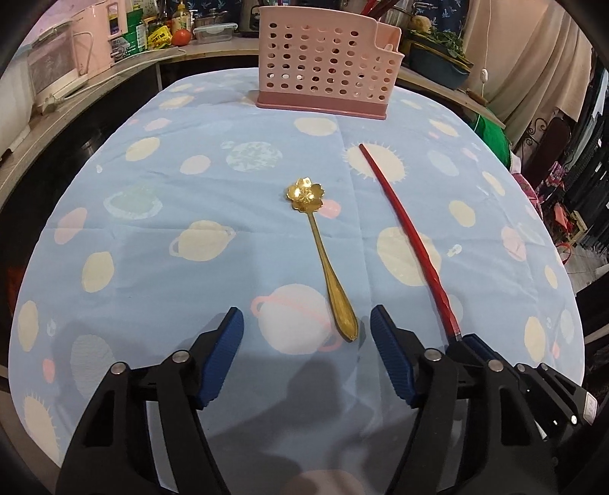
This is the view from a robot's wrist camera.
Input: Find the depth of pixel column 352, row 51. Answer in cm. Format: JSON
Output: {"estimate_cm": 20.4}
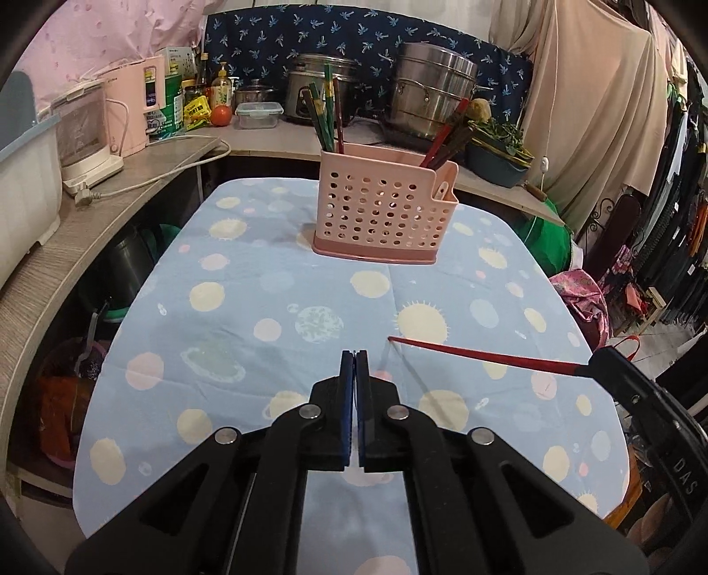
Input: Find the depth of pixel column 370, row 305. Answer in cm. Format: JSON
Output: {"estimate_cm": 32.2}
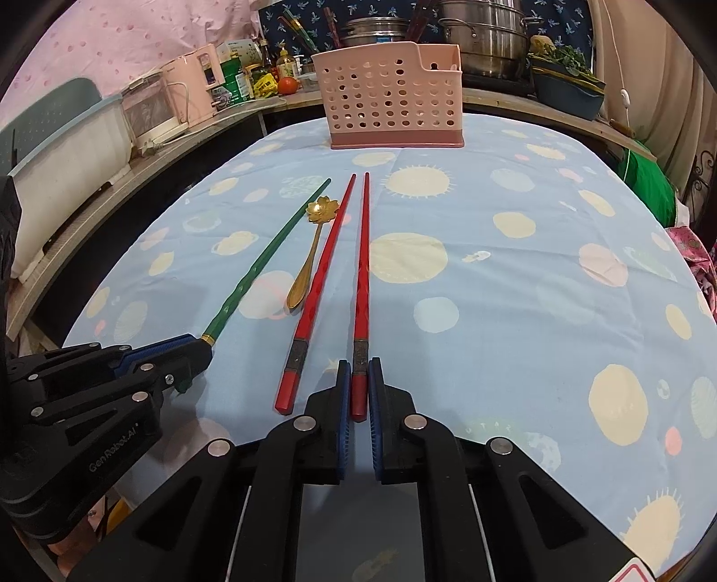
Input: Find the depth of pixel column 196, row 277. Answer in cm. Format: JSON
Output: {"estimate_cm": 20.1}
